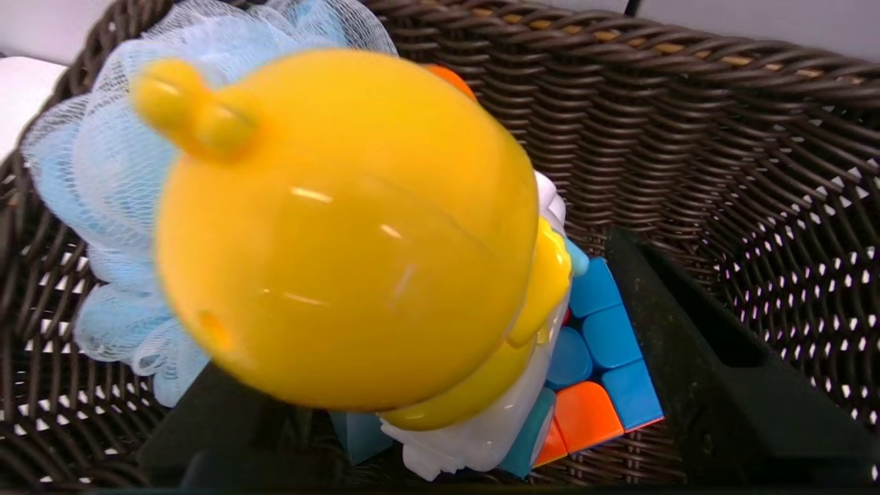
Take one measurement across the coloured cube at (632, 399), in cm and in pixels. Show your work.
Physical size ≈ 1.9 cm
Edge pixels: (621, 367), (642, 425)
Size in pixels = √((642 − 621)² + (425 − 367)²) = 62 px
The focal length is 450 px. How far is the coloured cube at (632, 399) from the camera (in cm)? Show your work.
Depth = focal length × physical size ÷ size in pixels = 450 × 1.9 ÷ 62 = 13.8 cm
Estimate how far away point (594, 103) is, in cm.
16.5
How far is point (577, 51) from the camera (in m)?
0.147
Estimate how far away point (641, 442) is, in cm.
18.7
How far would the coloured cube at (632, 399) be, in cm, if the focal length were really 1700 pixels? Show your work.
Depth = focal length × physical size ÷ size in pixels = 1700 × 1.9 ÷ 62 = 52.1 cm
